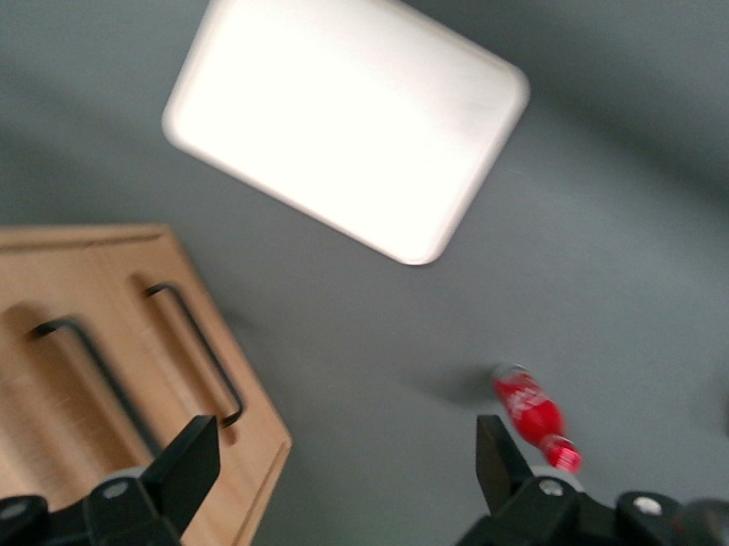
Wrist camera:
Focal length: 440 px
Find the depth of the spot at pixel (139, 411). Reply in plain English.
The distance from the camera to the spot at pixel (139, 411) is 0.372m.
Tell me the distance from the camera to the spot at pixel (201, 466). Reply in plain English.
Seen from the camera, the spot at pixel (201, 466) lies at a depth of 0.128m.
Camera-wise, the spot at pixel (92, 404) or the spot at pixel (292, 233), which is closer? Reply in plain English.
Comparing the spot at pixel (92, 404) with the spot at pixel (292, 233), the nearer to the camera is the spot at pixel (92, 404).
By what amount is the spot at pixel (293, 510) deeper than the spot at pixel (404, 19)? Reply in plain English.
The spot at pixel (293, 510) is farther from the camera than the spot at pixel (404, 19) by 0.106m.
How far does the spot at pixel (391, 172) lie from the point of view of this shot? Reply in plain English.
The depth of the spot at pixel (391, 172) is 0.558m.
